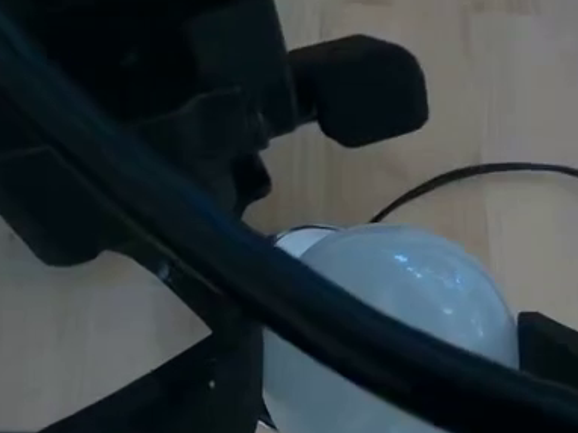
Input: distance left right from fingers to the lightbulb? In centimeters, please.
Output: Left 1.4 centimeters
